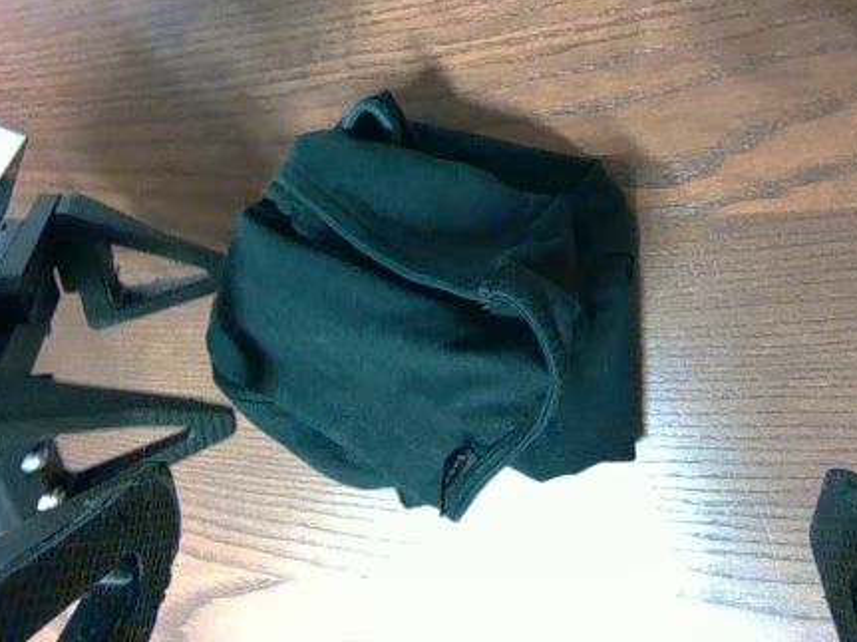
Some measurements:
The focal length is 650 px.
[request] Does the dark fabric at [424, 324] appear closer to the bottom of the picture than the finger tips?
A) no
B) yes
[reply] A
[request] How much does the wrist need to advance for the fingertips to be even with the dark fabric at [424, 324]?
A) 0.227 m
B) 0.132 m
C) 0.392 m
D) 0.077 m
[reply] B
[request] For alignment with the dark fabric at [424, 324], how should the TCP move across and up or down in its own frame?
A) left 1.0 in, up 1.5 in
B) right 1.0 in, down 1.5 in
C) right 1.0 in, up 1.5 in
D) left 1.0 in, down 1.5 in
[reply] D
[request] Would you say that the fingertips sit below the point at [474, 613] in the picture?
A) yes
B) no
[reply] B
